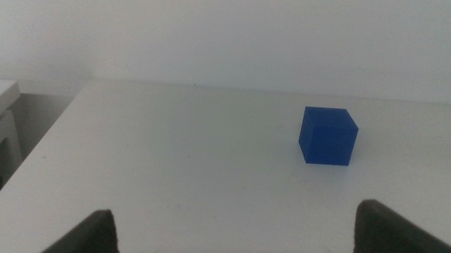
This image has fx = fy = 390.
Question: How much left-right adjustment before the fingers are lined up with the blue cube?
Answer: 11.1 centimeters to the right

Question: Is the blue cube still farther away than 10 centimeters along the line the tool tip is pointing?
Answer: yep

